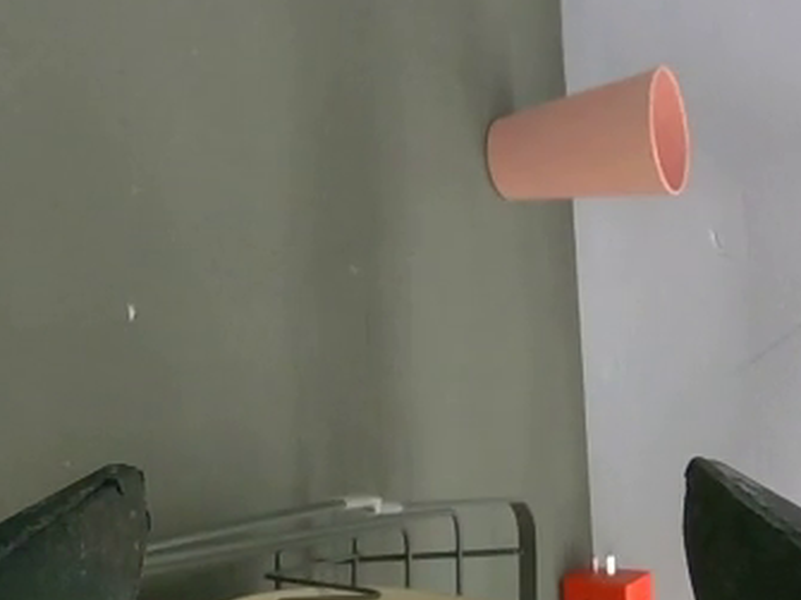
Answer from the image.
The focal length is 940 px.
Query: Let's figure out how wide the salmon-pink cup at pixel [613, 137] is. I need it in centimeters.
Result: Approx. 7 cm
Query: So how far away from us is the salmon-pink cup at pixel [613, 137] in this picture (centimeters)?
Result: Approx. 62 cm
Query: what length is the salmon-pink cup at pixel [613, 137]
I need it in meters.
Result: Approx. 0.14 m
